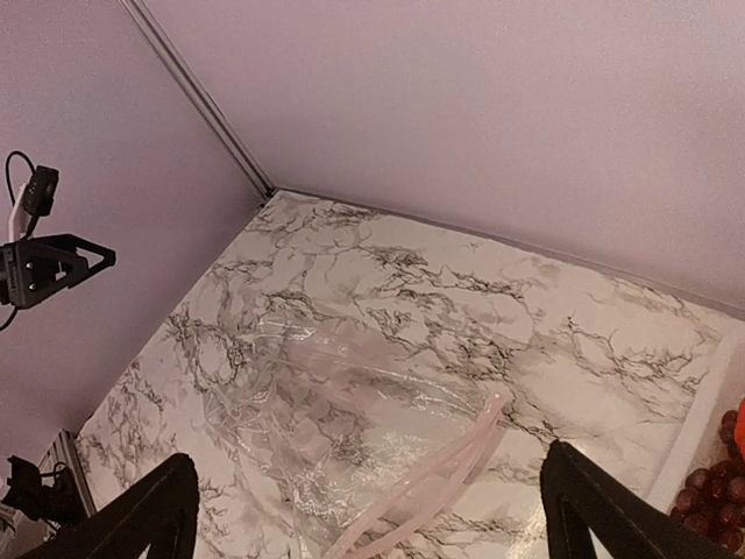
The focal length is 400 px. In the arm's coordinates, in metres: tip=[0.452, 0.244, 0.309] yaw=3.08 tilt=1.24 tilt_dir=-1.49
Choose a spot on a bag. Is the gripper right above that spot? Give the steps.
Bag: at (374, 447)
Where the gripper would land: (492, 543)
Gap right in the picture: about -0.111 m
Gap up in the picture: about 0.118 m
Picture right, in the arm's axes = (cos(yaw), sin(yaw)) = (cos(3.08), sin(3.08)) = (-0.998, 0.062)
Picture up, in the arm's axes = (-sin(yaw), cos(yaw)) = (-0.062, -0.998)
Move = gap right * picture right + gap up * picture up = -0.111 * (-0.998, 0.062) + 0.118 * (-0.062, -0.998) = (0.103, -0.125) m
New position = tip + move = (0.452, 0.244) + (0.103, -0.125) = (0.555, 0.119) m
Distance to move = sqrt(0.103^2 + (-0.125)^2) = 0.162 m
Lined up (within 0.02 m)? 0.162 >= 0.02, so no
